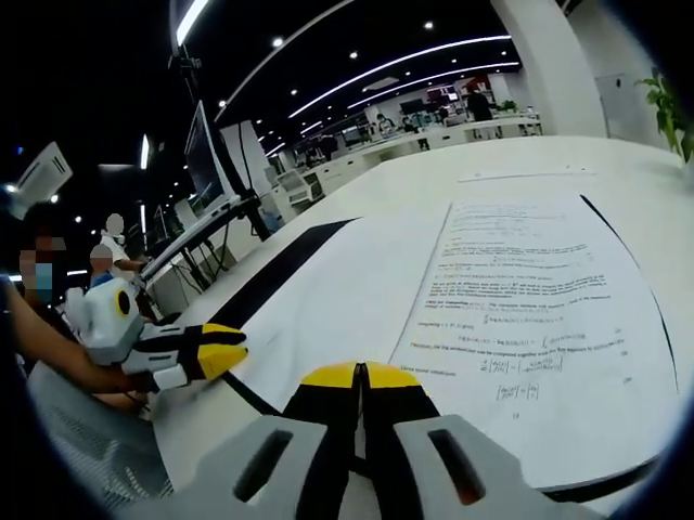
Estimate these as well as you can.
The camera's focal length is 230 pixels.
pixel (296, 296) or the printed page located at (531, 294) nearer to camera The printed page located at (531, 294).
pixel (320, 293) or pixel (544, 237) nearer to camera Pixel (544, 237).
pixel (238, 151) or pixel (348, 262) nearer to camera Pixel (348, 262).
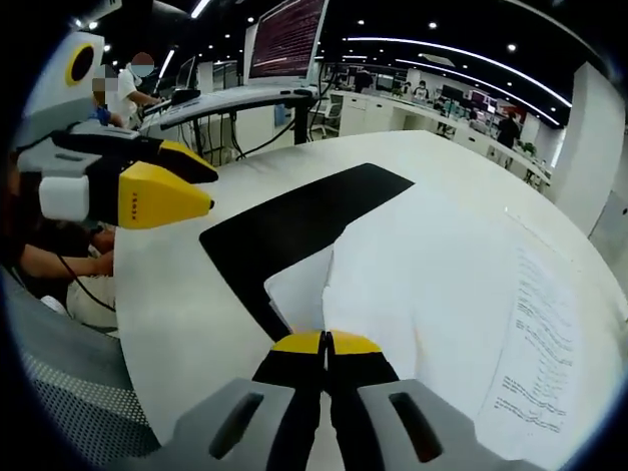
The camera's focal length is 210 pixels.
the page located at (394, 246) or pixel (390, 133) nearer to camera The page located at (394, 246).
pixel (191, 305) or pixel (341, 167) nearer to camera Pixel (191, 305).
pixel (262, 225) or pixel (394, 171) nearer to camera Pixel (262, 225).
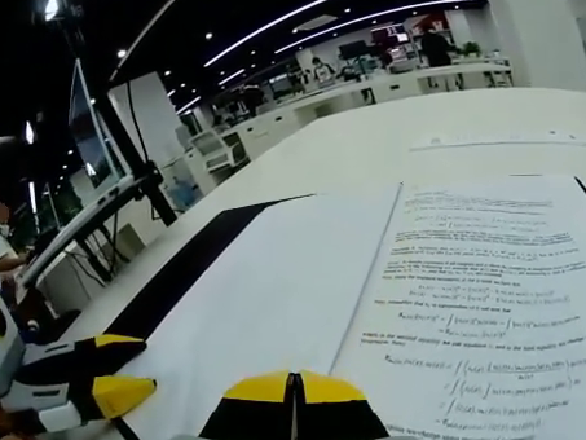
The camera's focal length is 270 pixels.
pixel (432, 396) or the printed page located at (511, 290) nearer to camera Pixel (432, 396).
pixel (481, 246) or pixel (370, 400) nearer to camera Pixel (370, 400).
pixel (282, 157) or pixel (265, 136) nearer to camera Pixel (282, 157).
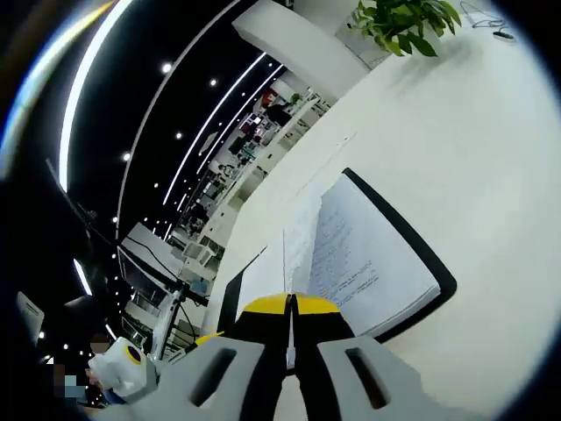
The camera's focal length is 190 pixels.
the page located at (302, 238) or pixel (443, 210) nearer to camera Pixel (443, 210).
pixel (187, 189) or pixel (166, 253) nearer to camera Pixel (166, 253).
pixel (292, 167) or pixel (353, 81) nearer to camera Pixel (292, 167).
